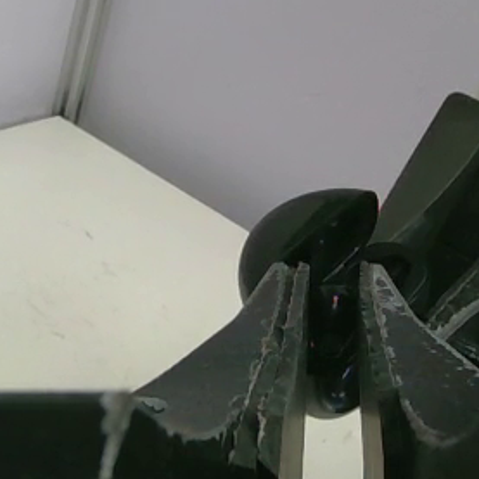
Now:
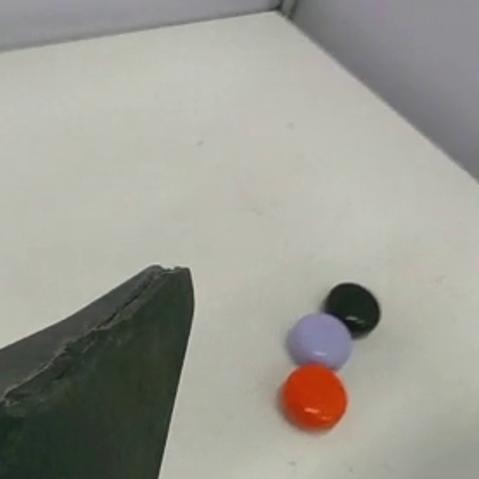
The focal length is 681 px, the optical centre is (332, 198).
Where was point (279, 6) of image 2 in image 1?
[61, 110]
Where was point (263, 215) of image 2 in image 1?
[67, 338]
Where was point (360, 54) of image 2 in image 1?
[155, 149]
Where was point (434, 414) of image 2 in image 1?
out of view
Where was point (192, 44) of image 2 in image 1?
out of view
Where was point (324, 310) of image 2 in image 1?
hidden
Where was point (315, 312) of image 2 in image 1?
hidden
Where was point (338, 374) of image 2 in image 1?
out of view
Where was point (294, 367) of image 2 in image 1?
out of view
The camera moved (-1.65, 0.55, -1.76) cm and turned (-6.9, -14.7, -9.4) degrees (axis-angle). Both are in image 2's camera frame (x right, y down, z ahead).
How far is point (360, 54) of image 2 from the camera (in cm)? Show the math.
In image 1: (155, 149)
Lens distortion: small
Without the rotation = (155, 149) rotated by (6.9, 14.7, 9.4) degrees = (348, 54)
Parallax in x = 348 - 360 = -12 px
Pixels from centre = 348 - 332 = 16 px
Depth = (focal length * move right - pixels from centre * move ahead) / parallax = (681 * (-1.65) - 16 * (-1.76)) / (-12) = (-1123.65 - (-28.16)) / (-12) = -1095.49 / (-12) = 91.3 cm
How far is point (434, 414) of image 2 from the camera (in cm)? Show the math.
In image 1: out of view, so can't triangulate
Depth: about 54.1 cm
